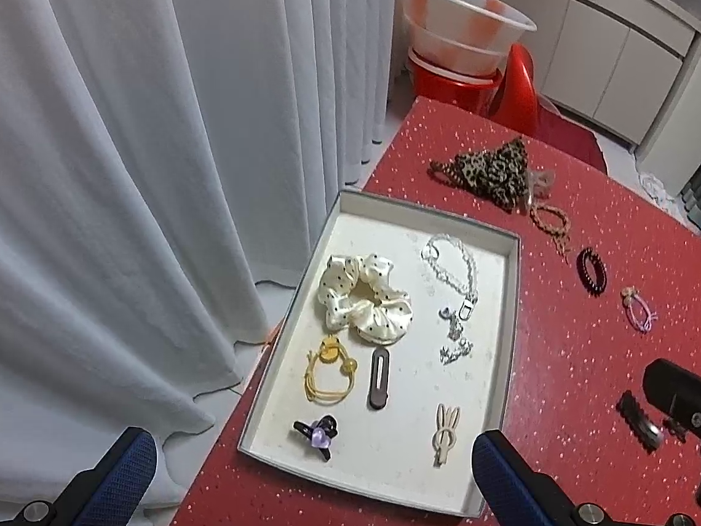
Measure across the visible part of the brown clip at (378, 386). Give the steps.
Physical span ≈ 5.8 cm
Edge pixels: (377, 410), (380, 348)
Apparent span = √((380 - 377)² + (410 - 348)²) = 62 px
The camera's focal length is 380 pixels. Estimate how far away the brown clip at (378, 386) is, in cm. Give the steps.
Depth = focal length × physical span / apparent span = 380 × 5.8 / 62 = 35.5 cm
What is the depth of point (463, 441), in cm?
31.2
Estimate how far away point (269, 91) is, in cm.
49.3
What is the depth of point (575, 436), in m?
0.302
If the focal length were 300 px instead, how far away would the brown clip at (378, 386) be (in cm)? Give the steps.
Depth = focal length × physical span / apparent span = 300 × 5.8 / 62 = 28.1 cm
